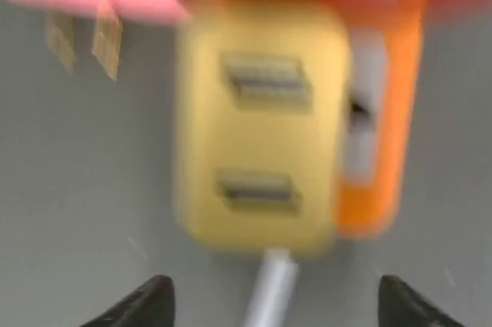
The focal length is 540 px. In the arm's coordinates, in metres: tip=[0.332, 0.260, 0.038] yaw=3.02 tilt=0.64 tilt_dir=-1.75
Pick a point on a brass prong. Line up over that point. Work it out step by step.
Brass prong: at (61, 22)
Going straight down, the gripper lands at: (274, 261)
Offset right in the image ≈ -0.058 m
Offset up in the image ≈ 0.069 m
Image right, in the arm's axes = (cos(yaw), sin(yaw)) = (cos(3.02), sin(3.02)) = (-0.993, 0.121)
Image up, in the arm's axes = (-sin(yaw), cos(yaw)) = (-0.121, -0.993)
Move = offset right * image right + offset up * image up = -0.058 * (-0.993, 0.121) + 0.069 * (-0.121, -0.993) = (0.049, -0.076) m
Goal = tip + move = (0.332, 0.260) + (0.049, -0.076) = (0.381, 0.184) m
Length of the move = sqrt(0.049^2 + (-0.076)^2) = 0.090 m
Lined up before the move (within 0.02 m)? 0.090 >= 0.02, so no
